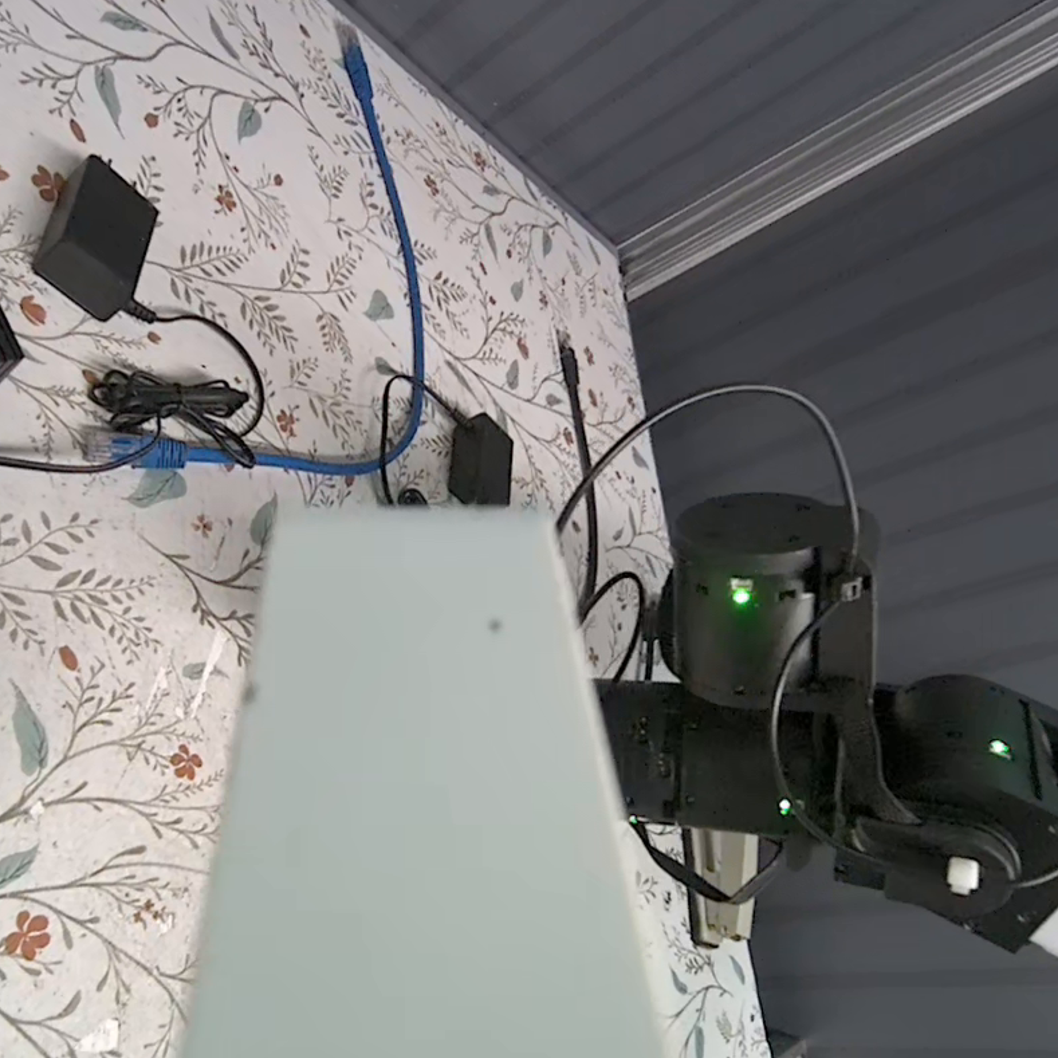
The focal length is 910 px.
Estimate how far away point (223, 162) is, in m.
0.476
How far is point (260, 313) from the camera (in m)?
0.470
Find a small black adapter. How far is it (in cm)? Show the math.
Pixel: (95, 236)
Edge pixels: (74, 301), (132, 185)
Size in the image = sqrt((132 - 74)^2 + (301 - 185)^2) = 130 px
Actual size ≈ 5.4 cm
Depth = focal length * actual size / size in the image = 910 * 5.4 / 130 = 37.8 cm
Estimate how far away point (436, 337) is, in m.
0.599
